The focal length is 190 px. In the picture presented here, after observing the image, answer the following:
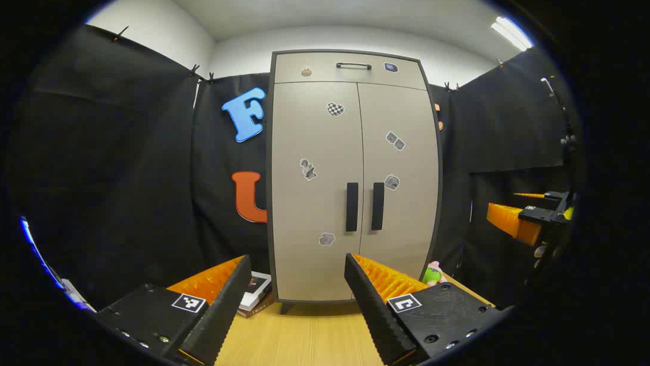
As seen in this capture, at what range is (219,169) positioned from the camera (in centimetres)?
91.1

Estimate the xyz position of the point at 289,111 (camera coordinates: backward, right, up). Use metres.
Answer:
(-0.499, -0.098, 0.230)

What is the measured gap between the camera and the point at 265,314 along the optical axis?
57.4 cm

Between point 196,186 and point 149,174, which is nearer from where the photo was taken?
point 149,174

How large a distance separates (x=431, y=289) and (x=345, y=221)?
45.2 centimetres

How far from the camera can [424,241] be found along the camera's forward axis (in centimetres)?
54.6

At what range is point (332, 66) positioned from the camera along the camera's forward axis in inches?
19.98

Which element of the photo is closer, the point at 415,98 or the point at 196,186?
the point at 415,98

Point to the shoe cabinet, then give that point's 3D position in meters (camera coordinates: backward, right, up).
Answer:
[353,179], at (-0.522, 0.079, 0.012)

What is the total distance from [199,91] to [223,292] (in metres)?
1.270

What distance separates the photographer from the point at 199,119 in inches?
33.99

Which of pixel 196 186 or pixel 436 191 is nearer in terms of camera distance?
pixel 436 191

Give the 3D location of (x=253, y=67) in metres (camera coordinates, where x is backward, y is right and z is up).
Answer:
(-1.238, -0.569, 1.107)

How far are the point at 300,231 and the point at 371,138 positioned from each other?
36.1cm

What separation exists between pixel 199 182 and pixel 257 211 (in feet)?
1.252

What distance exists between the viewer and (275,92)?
49.4 cm

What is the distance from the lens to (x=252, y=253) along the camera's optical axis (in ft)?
3.122

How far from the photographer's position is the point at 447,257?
98.2 centimetres
